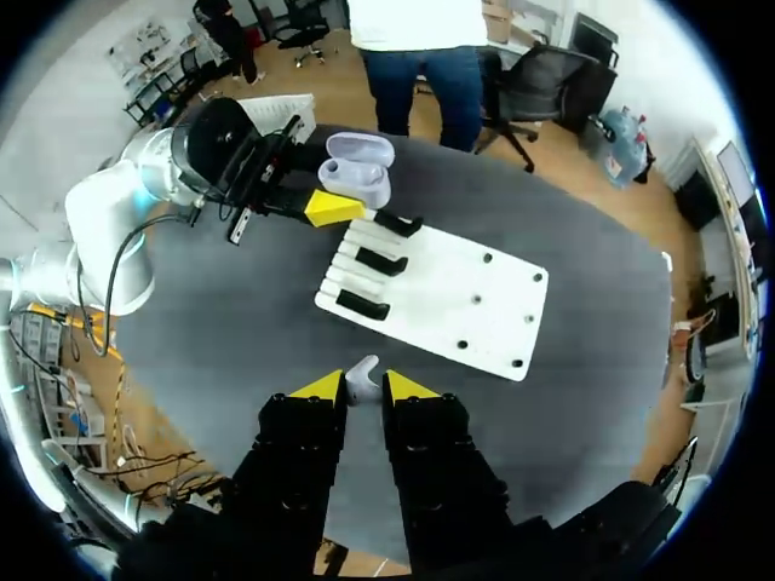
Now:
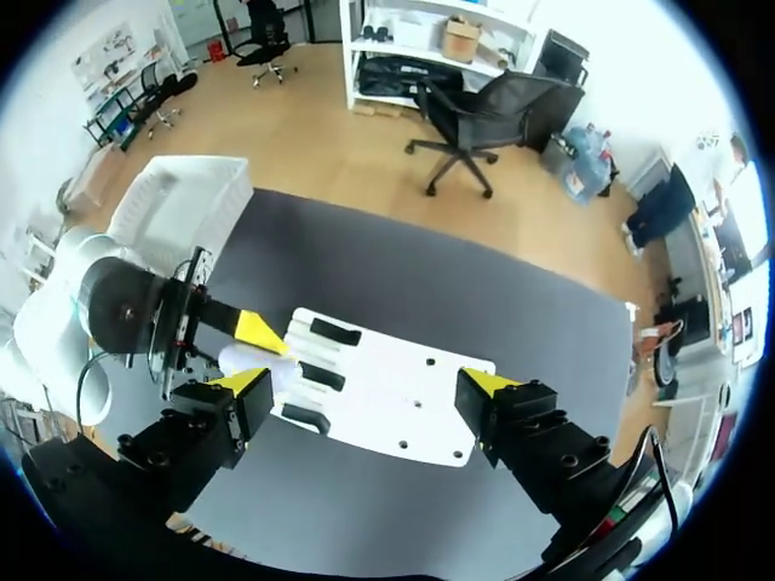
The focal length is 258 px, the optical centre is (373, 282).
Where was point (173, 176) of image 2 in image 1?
hidden
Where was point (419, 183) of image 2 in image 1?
hidden
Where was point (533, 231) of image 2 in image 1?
hidden
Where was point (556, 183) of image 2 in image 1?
[595, 166]
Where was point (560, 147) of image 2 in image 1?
[597, 128]
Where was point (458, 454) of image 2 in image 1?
[517, 363]
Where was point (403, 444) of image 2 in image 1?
[462, 344]
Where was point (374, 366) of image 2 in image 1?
[434, 257]
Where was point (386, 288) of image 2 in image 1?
[444, 195]
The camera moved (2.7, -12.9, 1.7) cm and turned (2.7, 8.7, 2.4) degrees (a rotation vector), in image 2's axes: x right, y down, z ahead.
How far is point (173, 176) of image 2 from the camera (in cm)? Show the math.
Match in image 1: hidden, so can't triangulate
Depth by eye ≈ 44.7 cm
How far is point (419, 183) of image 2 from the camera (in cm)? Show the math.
Match in image 1: hidden, so can't triangulate
Depth by eye ≈ 137.7 cm
